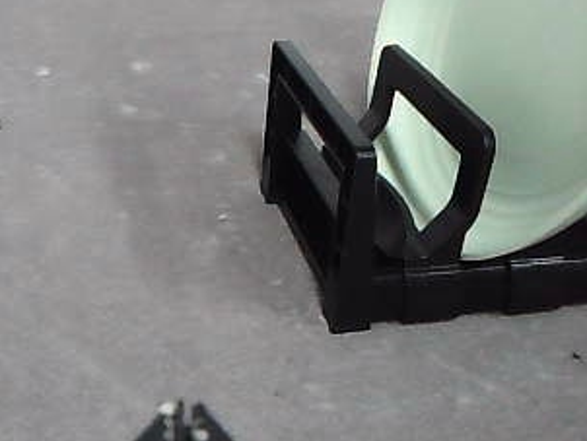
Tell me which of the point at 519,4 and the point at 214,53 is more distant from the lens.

the point at 214,53

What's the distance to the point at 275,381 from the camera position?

12.3 in

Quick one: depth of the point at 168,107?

20.1 in

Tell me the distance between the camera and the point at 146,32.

24.2 in

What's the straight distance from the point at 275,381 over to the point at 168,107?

9.6 in

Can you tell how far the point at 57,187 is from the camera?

16.5 in

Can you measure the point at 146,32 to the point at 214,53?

2.3 in

